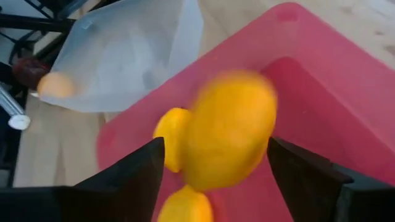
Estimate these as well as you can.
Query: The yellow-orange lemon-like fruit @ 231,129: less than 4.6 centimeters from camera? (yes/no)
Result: no
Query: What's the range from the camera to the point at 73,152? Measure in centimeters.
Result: 33.9 centimeters
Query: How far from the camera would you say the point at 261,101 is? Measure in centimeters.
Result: 11.8 centimeters
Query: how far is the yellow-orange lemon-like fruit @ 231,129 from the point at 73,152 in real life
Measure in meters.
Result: 0.334 meters
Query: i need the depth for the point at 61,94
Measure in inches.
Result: 13.8 inches
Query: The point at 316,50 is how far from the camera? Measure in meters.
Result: 0.191 meters
